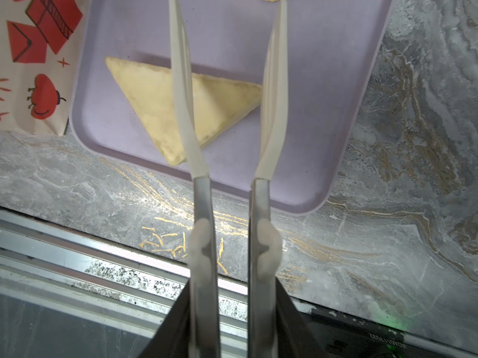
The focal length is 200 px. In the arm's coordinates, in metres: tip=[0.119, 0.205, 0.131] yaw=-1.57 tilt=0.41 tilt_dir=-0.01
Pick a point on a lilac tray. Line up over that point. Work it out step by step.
Lilac tray: at (314, 93)
Spot straight below the gripper: (240, 218)
Offset right in the image ≈ 0.075 m
Offset up in the image ≈ 0.124 m
Image right, in the arm's axes = (cos(yaw), sin(yaw)) = (cos(-1.57), sin(-1.57)) = (0.001, -1.000)
Image up, in the arm's axes = (-sin(yaw), cos(yaw)) = (1.000, 0.001)
Move = offset right · image right + offset up · image up = 0.075 · (0.001, -1.000) + 0.124 · (1.000, 0.001) = (0.124, -0.075) m
Goal = tip + move = (0.119, 0.205) + (0.124, -0.075) = (0.243, 0.130) m
Length of the move = √(0.124² + (-0.075)²) = 0.145 m
Lined up to begin with (within 0.02 m)? 0.145 ≥ 0.02, so no
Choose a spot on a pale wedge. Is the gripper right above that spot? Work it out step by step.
Pale wedge: at (143, 93)
Spot straight below the gripper: (240, 218)
Offset right in the image ≈ -0.078 m
Offset up in the image ≈ 0.107 m
Image right, in the arm's axes = (cos(yaw), sin(yaw)) = (cos(-1.57), sin(-1.57)) = (0.001, -1.000)
Image up, in the arm's axes = (-sin(yaw), cos(yaw)) = (1.000, 0.001)
Move = offset right · image right + offset up · image up = -0.078 · (0.001, -1.000) + 0.107 · (1.000, 0.001) = (0.107, 0.078) m
Goal = tip + move = (0.119, 0.205) + (0.107, 0.078) = (0.226, 0.283) m
Length of the move = √(0.107² + 0.078²) = 0.132 m
Lined up (within 0.02 m)? 0.132 ≥ 0.02, so no
